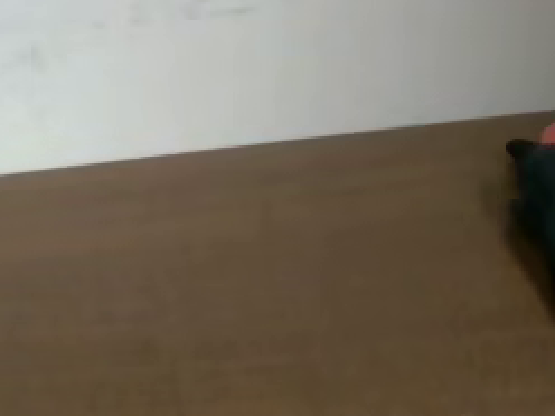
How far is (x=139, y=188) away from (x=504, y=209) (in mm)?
261

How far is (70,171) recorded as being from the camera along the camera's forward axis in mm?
603

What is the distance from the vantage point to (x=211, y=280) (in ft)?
1.47

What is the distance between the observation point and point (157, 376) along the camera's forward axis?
370 mm

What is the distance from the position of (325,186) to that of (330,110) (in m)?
0.10

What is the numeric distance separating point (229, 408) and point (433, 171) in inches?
11.43

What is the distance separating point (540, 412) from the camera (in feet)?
1.14

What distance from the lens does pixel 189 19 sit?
58.1 centimetres

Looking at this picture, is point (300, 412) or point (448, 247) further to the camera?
point (448, 247)

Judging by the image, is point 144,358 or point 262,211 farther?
point 262,211

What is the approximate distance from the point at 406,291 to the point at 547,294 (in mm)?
73

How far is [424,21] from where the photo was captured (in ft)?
2.03

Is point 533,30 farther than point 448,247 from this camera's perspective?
Yes

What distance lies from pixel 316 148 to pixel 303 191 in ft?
0.25

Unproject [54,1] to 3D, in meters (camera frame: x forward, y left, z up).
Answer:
(0.553, 0.174, 0.163)

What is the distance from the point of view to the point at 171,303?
430mm

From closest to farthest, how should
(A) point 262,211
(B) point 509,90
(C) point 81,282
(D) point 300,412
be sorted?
(D) point 300,412
(C) point 81,282
(A) point 262,211
(B) point 509,90

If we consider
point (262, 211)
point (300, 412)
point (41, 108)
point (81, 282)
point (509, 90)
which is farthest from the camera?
point (509, 90)

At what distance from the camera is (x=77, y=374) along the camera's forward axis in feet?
1.22

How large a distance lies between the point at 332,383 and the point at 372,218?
0.17 meters

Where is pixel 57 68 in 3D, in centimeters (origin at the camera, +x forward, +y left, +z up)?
(57.7, 18.0, 11.5)

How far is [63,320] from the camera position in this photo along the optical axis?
415 millimetres

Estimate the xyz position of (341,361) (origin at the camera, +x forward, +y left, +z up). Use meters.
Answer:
(0.380, -0.031, -0.078)
